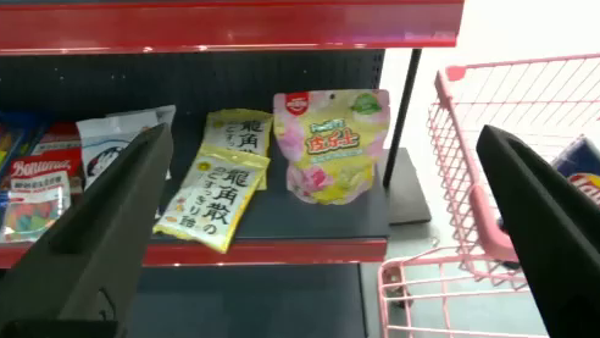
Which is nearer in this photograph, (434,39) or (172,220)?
(434,39)

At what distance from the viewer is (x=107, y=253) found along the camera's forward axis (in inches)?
3.13

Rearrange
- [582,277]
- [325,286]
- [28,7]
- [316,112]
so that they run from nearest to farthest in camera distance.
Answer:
[582,277] < [28,7] < [316,112] < [325,286]

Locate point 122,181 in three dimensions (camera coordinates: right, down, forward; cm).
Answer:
(-4.2, 0.3, 9.3)

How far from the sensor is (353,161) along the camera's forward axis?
0.624m

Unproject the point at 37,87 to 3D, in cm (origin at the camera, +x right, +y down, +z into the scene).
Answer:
(-50.9, -15.8, 75.5)

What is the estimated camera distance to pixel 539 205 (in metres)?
0.090

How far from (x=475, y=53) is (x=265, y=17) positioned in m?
1.823

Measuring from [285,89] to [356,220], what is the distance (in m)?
0.287

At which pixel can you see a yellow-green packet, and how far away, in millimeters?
(218, 182), 684 millimeters

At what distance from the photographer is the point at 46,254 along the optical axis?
7.3 centimetres

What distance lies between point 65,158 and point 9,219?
0.424 ft

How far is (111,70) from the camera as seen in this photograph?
72.8 centimetres

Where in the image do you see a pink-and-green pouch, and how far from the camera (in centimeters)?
[331,145], 60.3 centimeters

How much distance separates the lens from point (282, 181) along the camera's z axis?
2.341 ft

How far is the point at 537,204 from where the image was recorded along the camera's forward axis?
0.298 feet

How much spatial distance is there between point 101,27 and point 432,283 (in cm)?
101.2

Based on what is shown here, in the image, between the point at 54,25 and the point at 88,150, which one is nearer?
the point at 54,25

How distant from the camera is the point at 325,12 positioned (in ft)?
1.051
